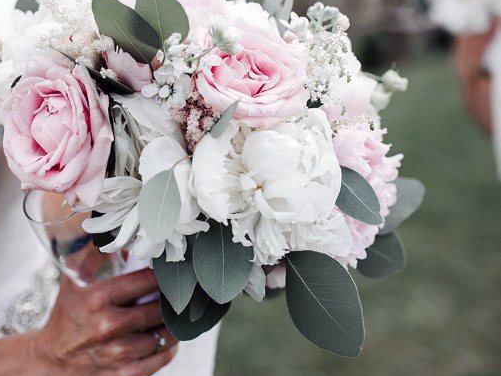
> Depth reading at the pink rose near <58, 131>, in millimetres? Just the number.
621
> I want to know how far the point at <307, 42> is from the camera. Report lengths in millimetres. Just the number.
656
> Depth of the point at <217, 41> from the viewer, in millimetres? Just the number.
606
